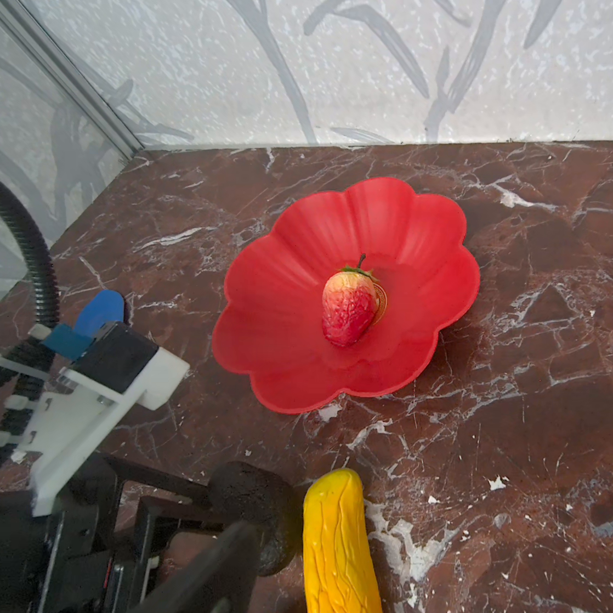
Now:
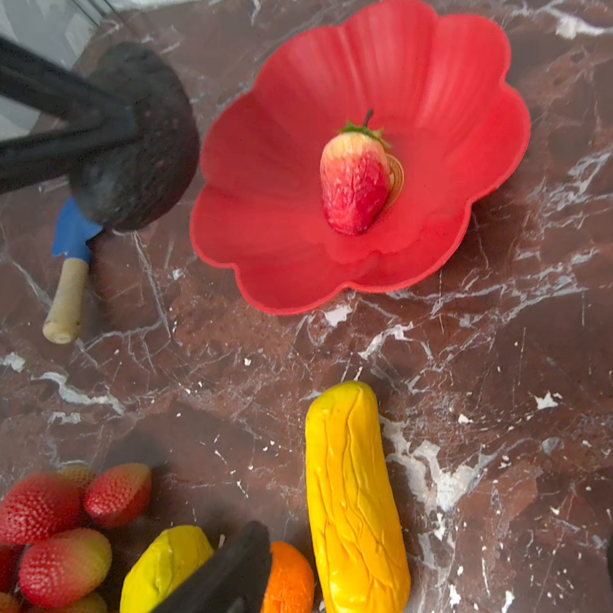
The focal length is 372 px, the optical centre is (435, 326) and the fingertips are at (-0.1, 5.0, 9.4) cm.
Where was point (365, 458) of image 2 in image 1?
[352, 534]
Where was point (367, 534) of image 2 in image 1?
[353, 599]
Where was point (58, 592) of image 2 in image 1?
out of view
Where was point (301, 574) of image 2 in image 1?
out of view
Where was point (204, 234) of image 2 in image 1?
[224, 345]
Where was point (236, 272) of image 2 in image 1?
[251, 377]
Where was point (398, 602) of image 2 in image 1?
out of view
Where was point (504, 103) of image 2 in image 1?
[461, 257]
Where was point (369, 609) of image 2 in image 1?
out of view
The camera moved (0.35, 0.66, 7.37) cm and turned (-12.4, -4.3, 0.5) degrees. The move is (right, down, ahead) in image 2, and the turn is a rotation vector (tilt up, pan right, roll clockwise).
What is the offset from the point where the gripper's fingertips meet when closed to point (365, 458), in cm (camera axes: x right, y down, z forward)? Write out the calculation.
In image 1: (352, 534)
Lens distortion: small
Without the rotation = (352, 534) rotated by (12.4, 4.3, -0.5) degrees = (388, 437)
Parallax in x = 388 - 365 = 23 px
Pixels from centre = 388 - 435 = -47 px
Depth = (focal length · move right - pixels from centre · move ahead) / parallax = (372 · 0.35 - (-47) · 7.37) / 23 = (130.2 - (-346.39)) / 23 = 476.59 / 23 = 20.7 cm
Right of the camera ≈ -3.9 cm
Down from the camera ≈ 6.8 cm
From the fingertips = (right, down, depth) - fingertips = (-3.9, 6.8, 20.7) - (-0.1, 5.0, 9.4) = (-3.8, 1.8, 11.3) cm
Would the fingertips close on that exact spot? no
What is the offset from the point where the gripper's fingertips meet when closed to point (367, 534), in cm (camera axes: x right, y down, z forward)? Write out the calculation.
In image 1: (353, 599)
Lens distortion: small, but non-square pixels can throw off triangulation
Estimated depth ≈ 18.7 cm
Right of the camera ≈ -3.4 cm
Down from the camera ≈ 9.8 cm
From the fingertips = (right, down, depth) - fingertips = (-3.4, 9.8, 18.7) - (-0.1, 5.0, 9.4) = (-3.3, 4.8, 9.3) cm
Would the fingertips close on that exact spot? no
